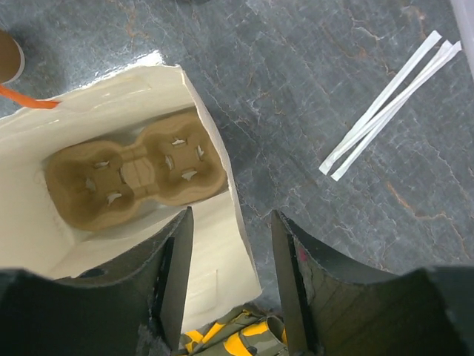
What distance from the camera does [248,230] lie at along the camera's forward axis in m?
0.42

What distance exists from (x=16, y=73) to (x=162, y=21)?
193 millimetres

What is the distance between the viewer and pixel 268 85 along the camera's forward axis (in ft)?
1.27

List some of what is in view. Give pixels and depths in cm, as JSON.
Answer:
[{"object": "moulded cup carrier", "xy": [137, 178], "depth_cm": 36.3}]

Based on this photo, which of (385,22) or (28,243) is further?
(385,22)

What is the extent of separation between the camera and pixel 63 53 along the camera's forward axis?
14.39 inches

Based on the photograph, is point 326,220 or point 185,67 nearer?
point 185,67

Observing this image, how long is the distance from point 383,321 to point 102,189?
378 mm

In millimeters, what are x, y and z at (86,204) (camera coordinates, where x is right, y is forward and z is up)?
(-188, 363, -32)

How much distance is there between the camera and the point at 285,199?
41.6cm

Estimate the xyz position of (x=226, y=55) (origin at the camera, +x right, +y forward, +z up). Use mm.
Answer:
(-12, 379, 162)

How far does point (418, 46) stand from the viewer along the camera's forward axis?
1.290 feet

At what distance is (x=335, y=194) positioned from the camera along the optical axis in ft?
1.38

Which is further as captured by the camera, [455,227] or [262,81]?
[455,227]

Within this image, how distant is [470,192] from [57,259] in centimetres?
56.8

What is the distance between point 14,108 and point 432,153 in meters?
0.58

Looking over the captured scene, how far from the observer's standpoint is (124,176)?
0.36 m

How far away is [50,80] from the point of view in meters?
0.37
